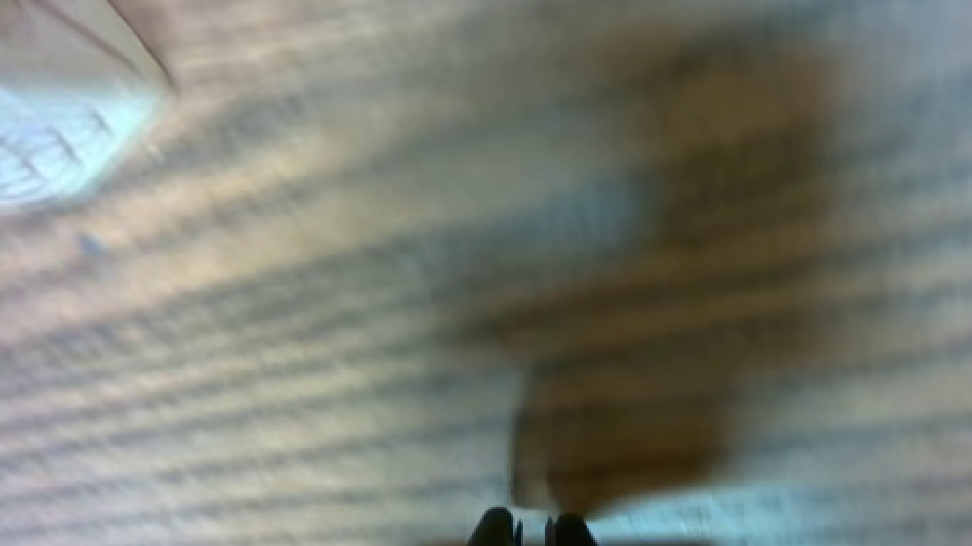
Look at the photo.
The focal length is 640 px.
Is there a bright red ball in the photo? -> No, there is no bright red ball in view.
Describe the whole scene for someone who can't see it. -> A blurry close-up shows a brownish-grey surface with streaks running across it and a large, indistinct brown shape on the right. A pale object with thin dark lines on its bluish-white part is partly visible in the top left corner. Two dark tips poke in at the bottom edge, probably the gripper's fingers.
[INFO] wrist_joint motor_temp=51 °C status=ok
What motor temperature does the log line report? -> The log line reports a motor temperature of 51 °C.
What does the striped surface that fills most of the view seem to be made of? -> Wood, or something with a wood-like grain
The spot at x=20, y=82 within 17 centimeters of the fingers' ends? Yes or no? -> yes
